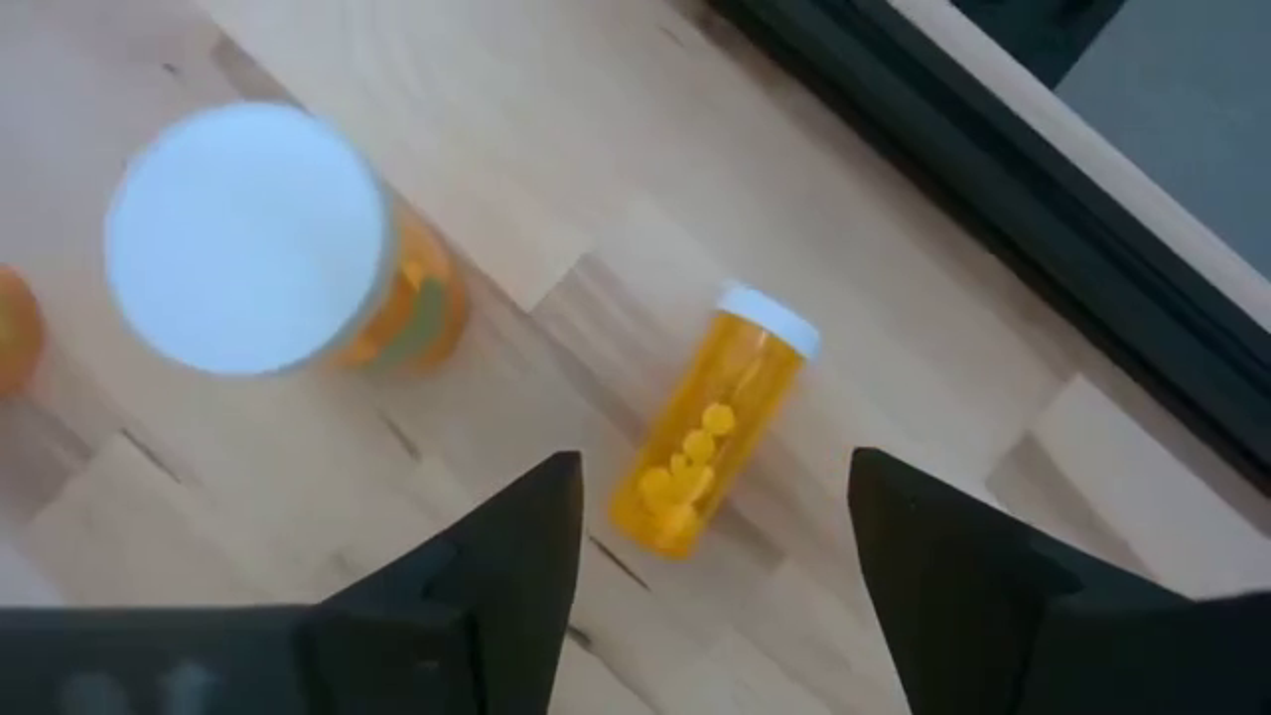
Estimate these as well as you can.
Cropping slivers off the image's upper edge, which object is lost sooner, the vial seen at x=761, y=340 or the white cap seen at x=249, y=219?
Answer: the white cap
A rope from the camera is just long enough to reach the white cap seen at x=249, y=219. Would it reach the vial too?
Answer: no
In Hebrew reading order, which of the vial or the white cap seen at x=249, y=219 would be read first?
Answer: the vial
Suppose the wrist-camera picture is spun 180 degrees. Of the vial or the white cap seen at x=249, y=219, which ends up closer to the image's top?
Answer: the vial
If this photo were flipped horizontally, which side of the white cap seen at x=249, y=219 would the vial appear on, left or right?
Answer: left
